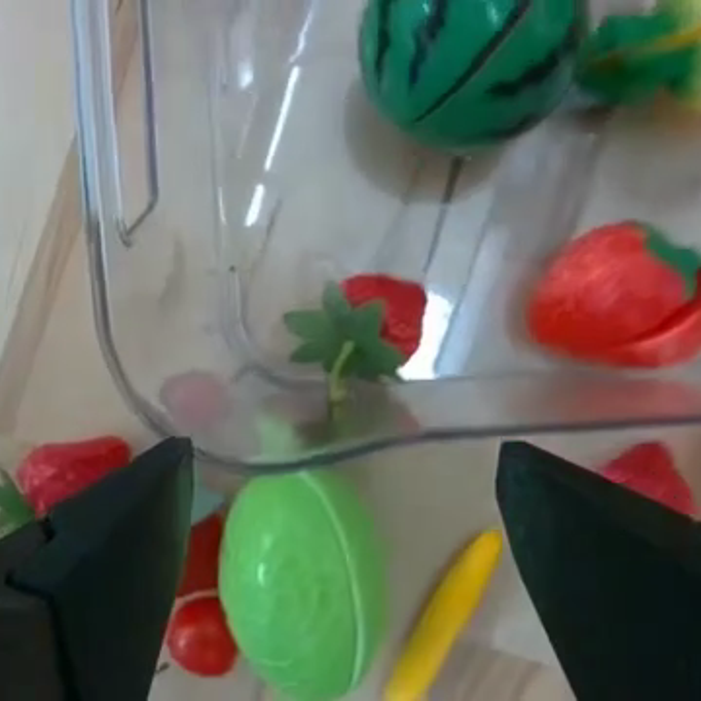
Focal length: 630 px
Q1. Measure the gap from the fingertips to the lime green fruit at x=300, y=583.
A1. About 3.1 inches.

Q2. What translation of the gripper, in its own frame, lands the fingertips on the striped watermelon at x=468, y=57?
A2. 1.4 inches right, 2.8 inches up and 3.1 inches forward in the gripper frame.

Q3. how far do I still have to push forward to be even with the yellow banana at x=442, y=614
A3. Still 2.8 inches.

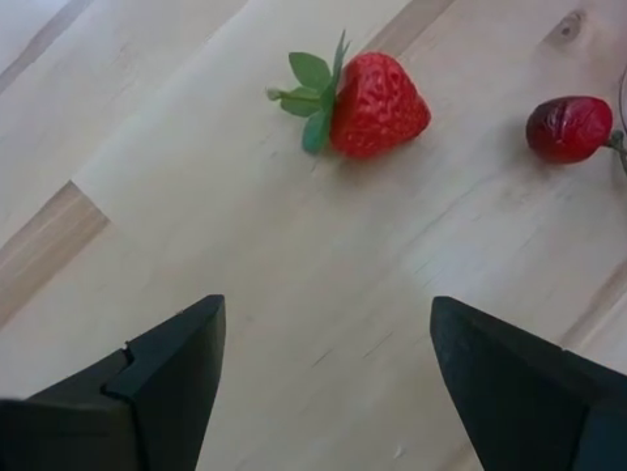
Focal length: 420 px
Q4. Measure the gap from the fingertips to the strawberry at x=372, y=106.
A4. About 2.4 inches.

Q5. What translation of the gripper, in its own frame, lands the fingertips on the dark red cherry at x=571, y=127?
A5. 3.0 inches right, 1.7 inches up and 1.4 inches forward in the gripper frame.

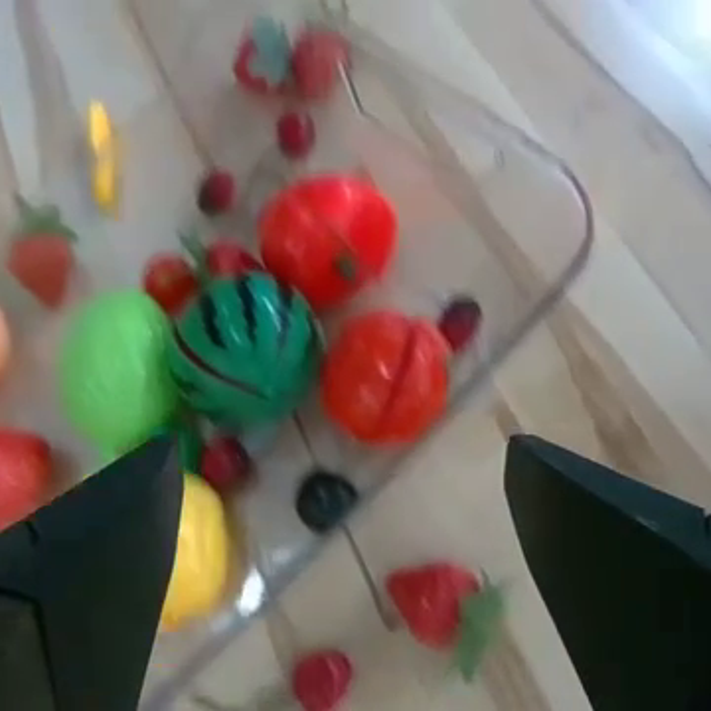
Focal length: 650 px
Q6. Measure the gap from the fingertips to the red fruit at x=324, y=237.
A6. About 6.6 inches.

